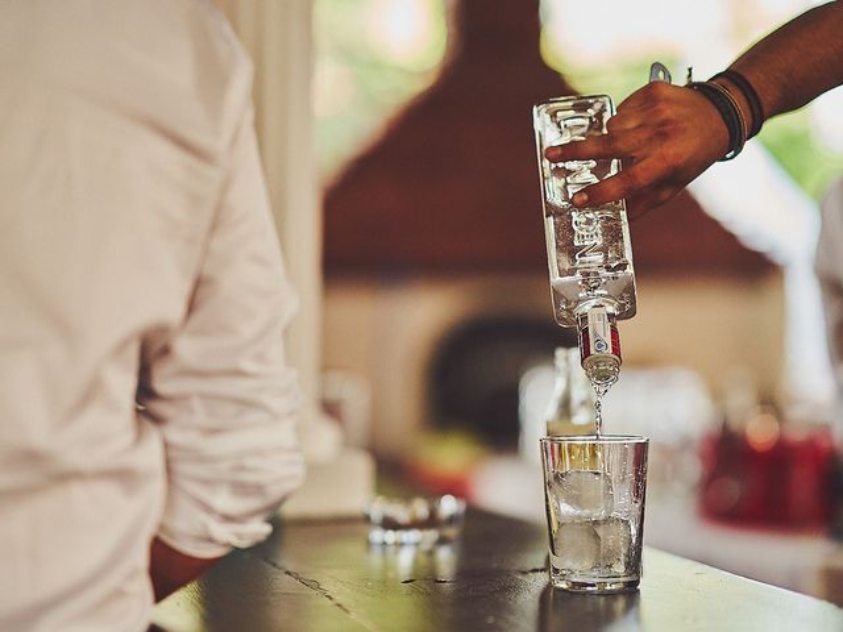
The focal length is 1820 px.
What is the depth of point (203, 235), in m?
1.241
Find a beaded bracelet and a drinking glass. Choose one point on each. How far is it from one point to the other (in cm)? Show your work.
Beaded bracelet: at (726, 115), depth ≈ 146.5 cm
Drinking glass: at (594, 510), depth ≈ 136.8 cm
Gap across the image ≈ 32.9 cm
Depth gap = 146.5 − 136.8 = 9.7 cm
Total distance = √(gap across the image² + depth gap²) = √(32.9² + 9.7²) = 34.3 cm
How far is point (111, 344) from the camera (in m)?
1.180
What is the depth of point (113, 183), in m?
1.193
